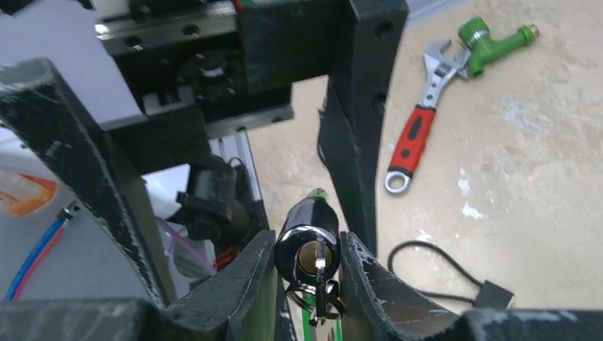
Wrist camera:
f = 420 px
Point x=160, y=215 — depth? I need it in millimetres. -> 472
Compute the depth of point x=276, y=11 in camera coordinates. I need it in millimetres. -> 145
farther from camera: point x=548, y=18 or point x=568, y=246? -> point x=548, y=18
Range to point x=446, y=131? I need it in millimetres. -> 551
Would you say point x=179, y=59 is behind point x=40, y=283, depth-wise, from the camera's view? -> no
